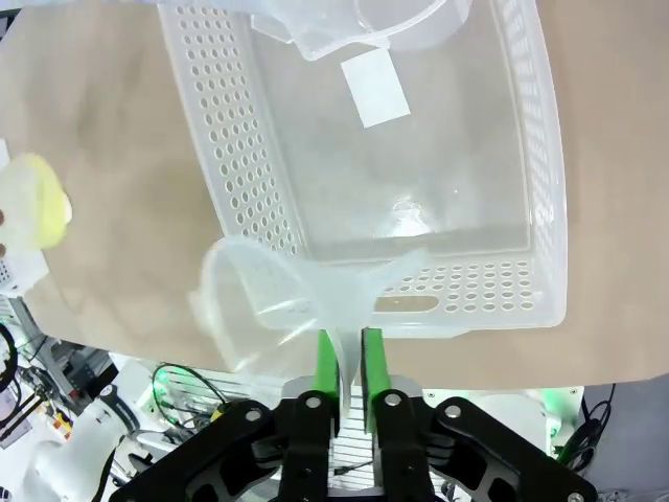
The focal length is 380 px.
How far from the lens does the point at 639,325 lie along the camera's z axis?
245 millimetres

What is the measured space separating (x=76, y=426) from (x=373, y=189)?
822 millimetres

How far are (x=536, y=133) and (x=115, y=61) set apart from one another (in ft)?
1.307

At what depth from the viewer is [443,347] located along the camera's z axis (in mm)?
324

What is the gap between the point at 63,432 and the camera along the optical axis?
1.485 m

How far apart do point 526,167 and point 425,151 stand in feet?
0.241

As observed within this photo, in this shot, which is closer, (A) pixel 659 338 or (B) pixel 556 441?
(A) pixel 659 338

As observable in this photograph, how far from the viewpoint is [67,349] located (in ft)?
5.333

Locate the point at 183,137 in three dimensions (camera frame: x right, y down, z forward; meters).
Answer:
(-0.146, -0.114, 0.328)

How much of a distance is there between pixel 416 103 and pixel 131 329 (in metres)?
0.509

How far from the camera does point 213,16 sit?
23.2cm

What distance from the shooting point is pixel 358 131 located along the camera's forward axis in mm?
271

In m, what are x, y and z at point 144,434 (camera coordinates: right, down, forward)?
(-0.600, 0.552, 0.987)

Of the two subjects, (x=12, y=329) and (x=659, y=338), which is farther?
(x=12, y=329)

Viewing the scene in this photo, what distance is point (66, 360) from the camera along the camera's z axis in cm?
156.3

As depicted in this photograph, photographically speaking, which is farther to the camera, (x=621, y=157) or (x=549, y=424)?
(x=549, y=424)

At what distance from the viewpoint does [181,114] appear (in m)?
0.317
